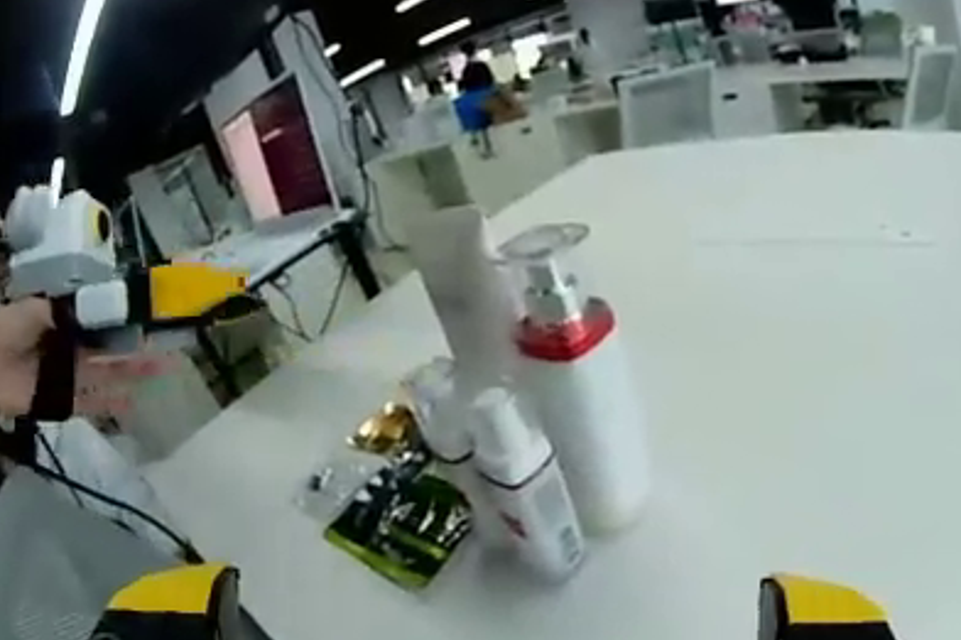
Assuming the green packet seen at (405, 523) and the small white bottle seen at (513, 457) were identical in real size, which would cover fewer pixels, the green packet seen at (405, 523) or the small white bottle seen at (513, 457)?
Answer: the green packet
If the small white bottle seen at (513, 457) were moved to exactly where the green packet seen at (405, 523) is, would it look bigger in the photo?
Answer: no
